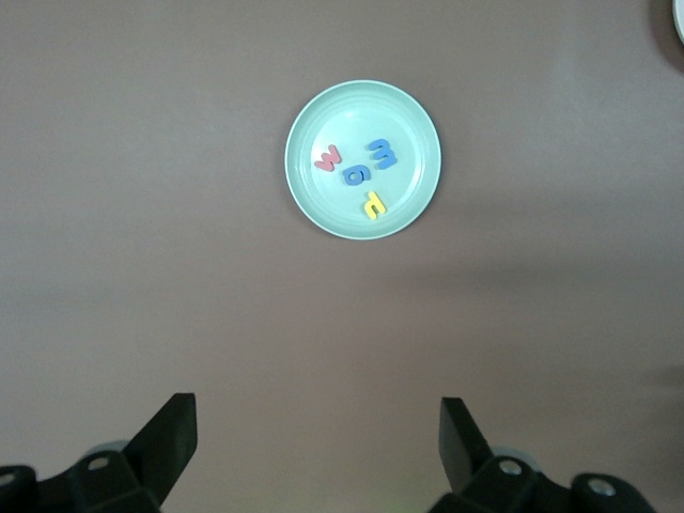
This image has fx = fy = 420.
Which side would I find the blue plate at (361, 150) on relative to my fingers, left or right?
right
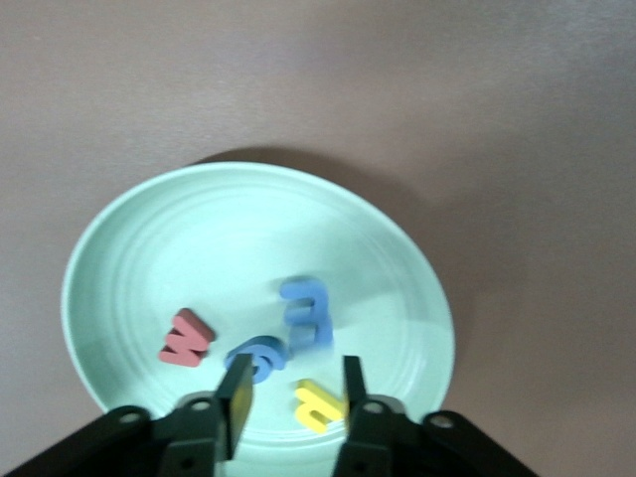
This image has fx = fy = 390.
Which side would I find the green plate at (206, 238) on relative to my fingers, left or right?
left
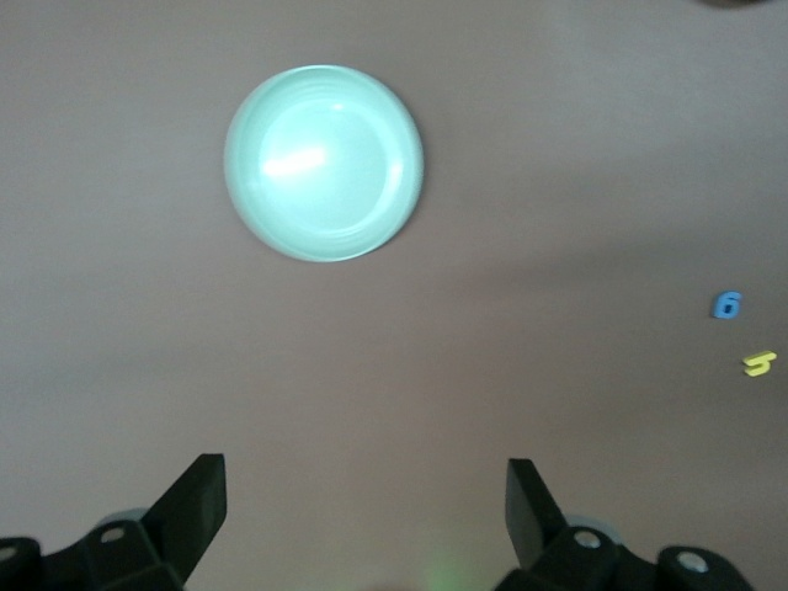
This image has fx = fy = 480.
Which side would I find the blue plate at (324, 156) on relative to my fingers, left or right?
left
